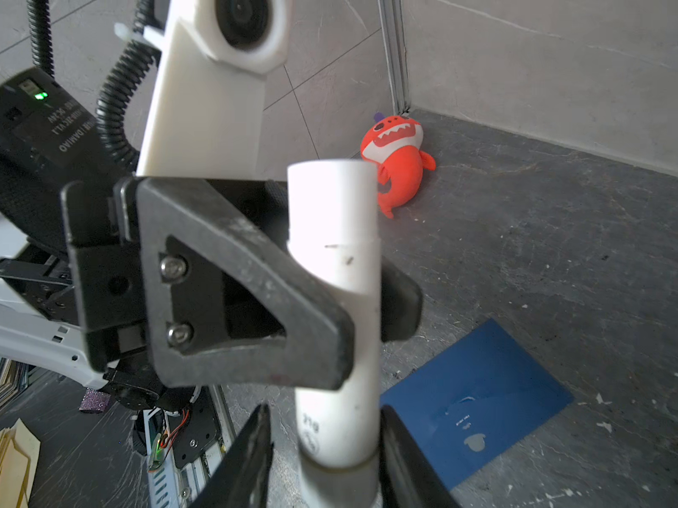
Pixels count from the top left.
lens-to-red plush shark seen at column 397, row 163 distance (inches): 21.6
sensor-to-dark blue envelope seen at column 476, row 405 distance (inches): 13.3
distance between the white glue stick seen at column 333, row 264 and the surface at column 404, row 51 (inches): 32.4
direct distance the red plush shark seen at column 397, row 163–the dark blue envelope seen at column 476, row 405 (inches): 15.4
